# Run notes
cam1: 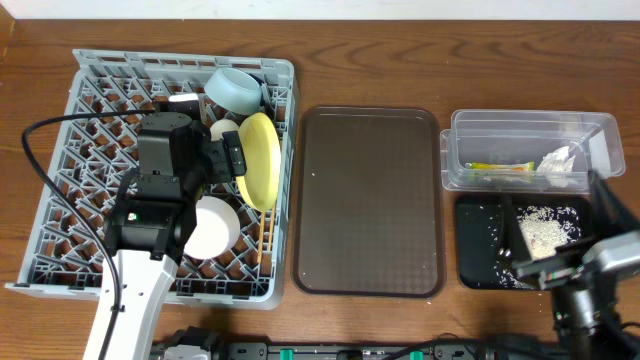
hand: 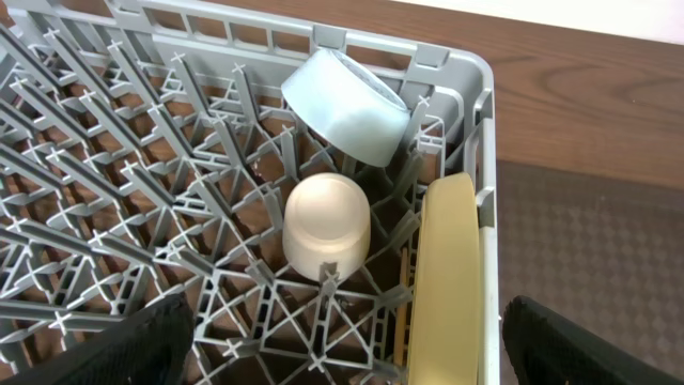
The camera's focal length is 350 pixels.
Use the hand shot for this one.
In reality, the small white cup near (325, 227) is 5.8 centimeters wide.
